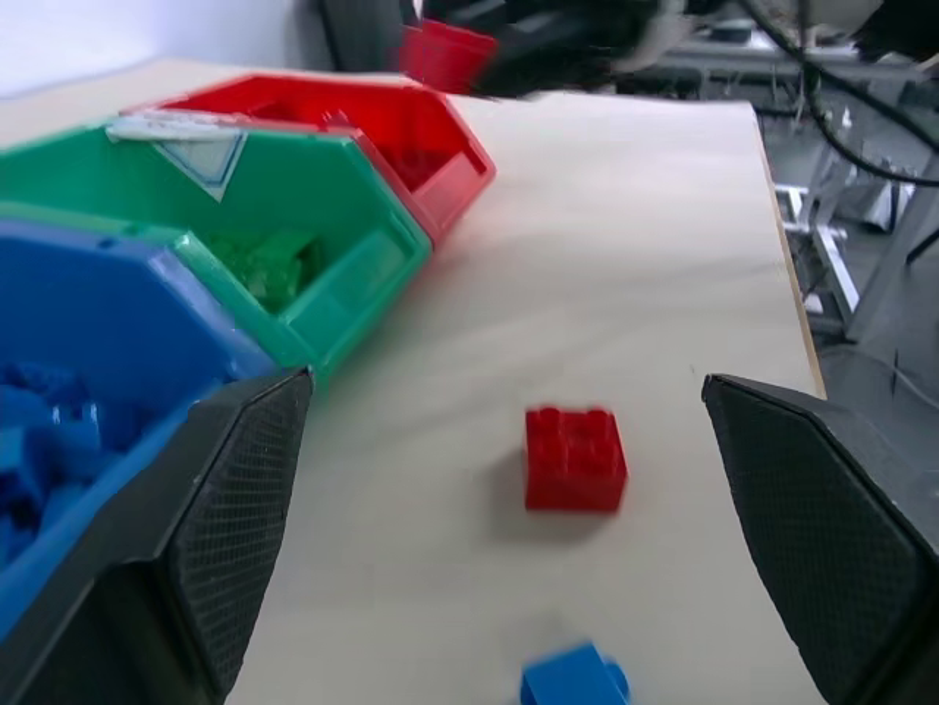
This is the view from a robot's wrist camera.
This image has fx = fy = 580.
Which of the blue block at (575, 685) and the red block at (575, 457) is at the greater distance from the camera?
the red block
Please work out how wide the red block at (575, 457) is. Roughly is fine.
3 cm
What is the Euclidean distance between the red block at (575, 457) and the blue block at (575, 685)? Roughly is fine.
7 cm
